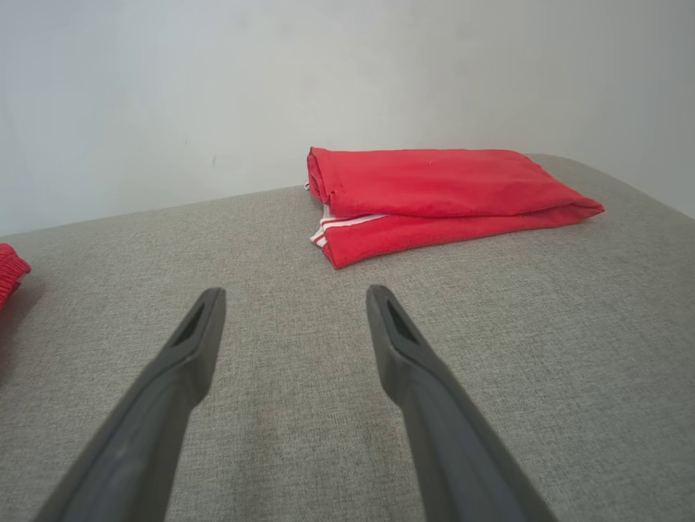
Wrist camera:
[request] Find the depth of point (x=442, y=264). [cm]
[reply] 24.4 centimeters
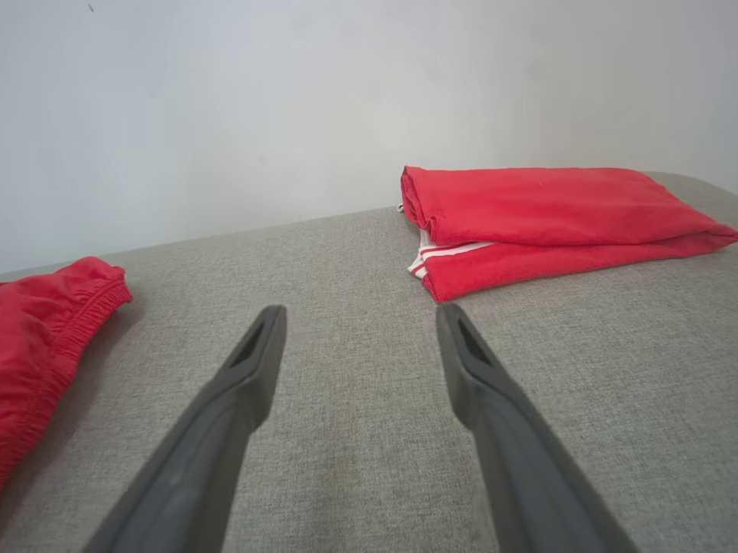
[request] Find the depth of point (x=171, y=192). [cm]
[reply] 54.3 centimeters
